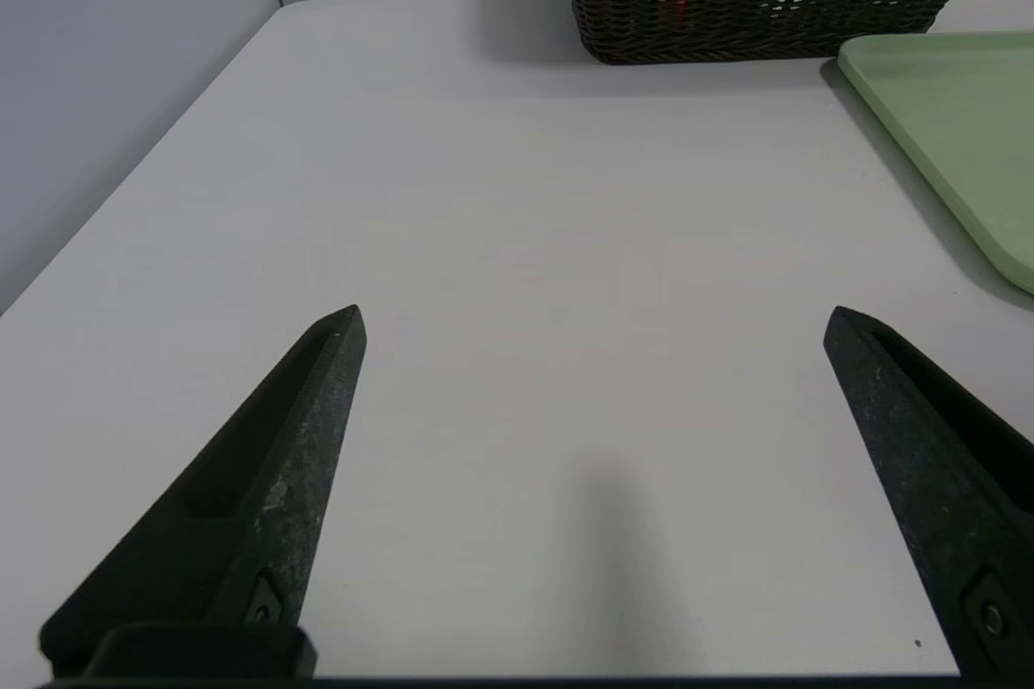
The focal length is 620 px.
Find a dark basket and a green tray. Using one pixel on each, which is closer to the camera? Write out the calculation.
Dark basket: pixel (638, 32), depth: about 40.1 cm
Green tray: pixel (1017, 113), depth: about 35.4 cm
Depths: 35.4 < 40.1
Closer: green tray
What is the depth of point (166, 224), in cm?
31.4
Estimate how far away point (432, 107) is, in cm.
38.9
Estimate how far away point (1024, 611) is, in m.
0.069
